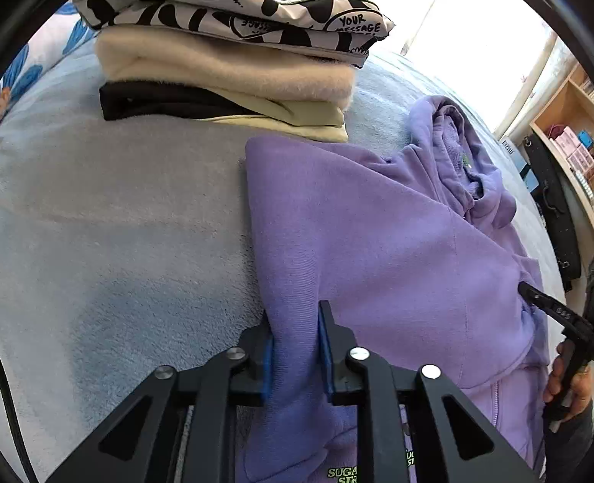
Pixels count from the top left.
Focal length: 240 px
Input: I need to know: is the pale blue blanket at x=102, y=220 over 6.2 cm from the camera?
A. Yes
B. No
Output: A
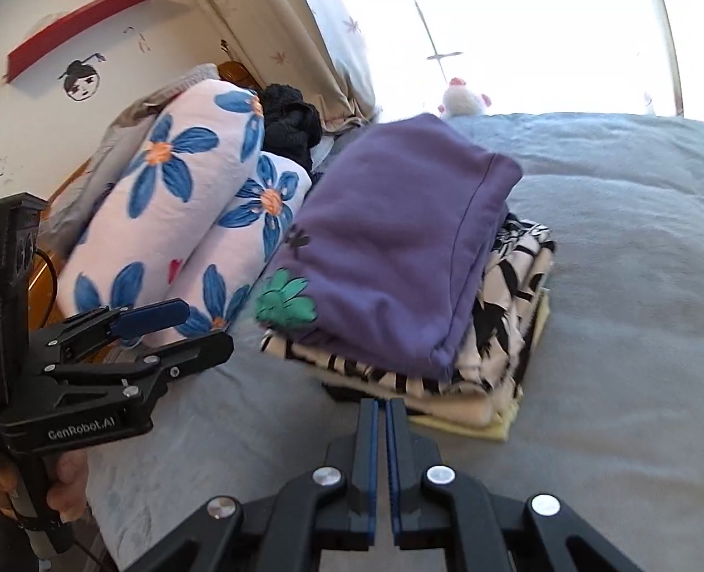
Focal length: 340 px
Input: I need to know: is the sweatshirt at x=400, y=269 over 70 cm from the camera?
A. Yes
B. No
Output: B
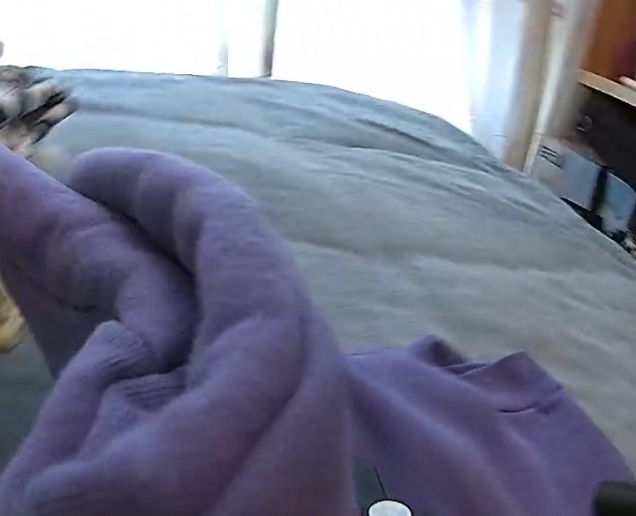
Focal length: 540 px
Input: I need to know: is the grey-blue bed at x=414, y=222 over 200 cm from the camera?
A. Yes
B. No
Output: B
